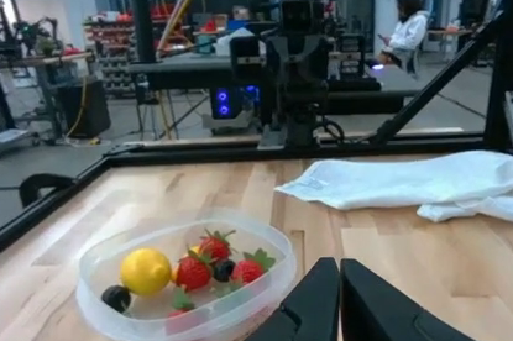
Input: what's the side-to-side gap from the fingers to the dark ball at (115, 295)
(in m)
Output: 0.18 m left.
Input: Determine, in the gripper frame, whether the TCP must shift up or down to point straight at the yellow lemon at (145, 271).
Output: Down.
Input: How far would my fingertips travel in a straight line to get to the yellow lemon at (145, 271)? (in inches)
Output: 12 in.
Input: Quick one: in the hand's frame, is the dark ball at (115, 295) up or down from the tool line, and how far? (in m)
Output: 0.14 m down.
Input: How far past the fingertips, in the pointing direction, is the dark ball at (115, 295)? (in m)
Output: 0.21 m.
